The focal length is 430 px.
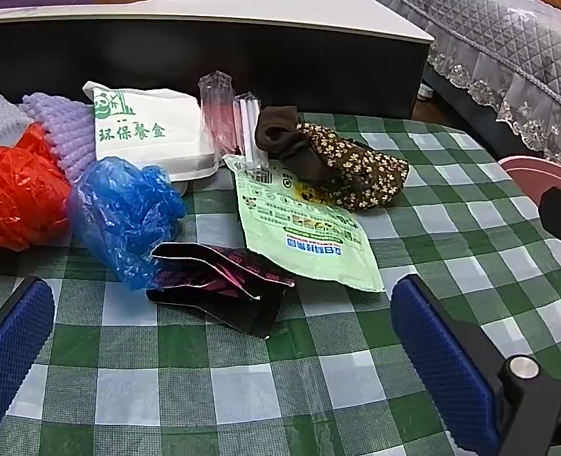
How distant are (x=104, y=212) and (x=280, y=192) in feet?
0.425

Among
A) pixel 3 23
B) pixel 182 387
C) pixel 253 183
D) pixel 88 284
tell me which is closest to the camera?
pixel 182 387

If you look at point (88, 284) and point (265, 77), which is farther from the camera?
point (265, 77)

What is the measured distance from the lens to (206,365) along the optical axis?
0.213 metres

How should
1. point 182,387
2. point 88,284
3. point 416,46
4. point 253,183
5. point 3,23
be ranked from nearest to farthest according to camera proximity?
point 182,387
point 88,284
point 253,183
point 3,23
point 416,46

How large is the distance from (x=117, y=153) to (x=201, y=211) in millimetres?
72

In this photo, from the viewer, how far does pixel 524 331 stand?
0.255 meters

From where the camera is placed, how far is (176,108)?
1.018 feet

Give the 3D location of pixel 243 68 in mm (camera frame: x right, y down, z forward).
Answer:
(-34, -150, 382)

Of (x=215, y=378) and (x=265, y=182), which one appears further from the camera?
(x=265, y=182)

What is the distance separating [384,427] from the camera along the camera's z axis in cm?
20.0

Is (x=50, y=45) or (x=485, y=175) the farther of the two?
(x=485, y=175)

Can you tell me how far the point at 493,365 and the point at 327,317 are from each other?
6.83 inches

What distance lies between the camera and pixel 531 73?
0.822 metres

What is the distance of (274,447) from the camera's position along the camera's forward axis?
0.186 meters

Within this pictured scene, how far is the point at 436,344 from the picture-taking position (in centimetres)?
9.2

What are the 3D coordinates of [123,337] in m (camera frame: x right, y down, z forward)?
(-0.083, 0.062, 0.216)

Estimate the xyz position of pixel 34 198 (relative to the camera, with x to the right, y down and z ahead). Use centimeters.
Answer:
(-13.4, -1.2, 20.6)

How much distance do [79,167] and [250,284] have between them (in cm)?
13.9

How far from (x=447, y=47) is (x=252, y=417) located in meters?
1.246

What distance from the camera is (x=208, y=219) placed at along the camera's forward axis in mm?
296

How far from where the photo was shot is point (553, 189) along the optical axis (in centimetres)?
15.0

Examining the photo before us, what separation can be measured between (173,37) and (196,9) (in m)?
0.040
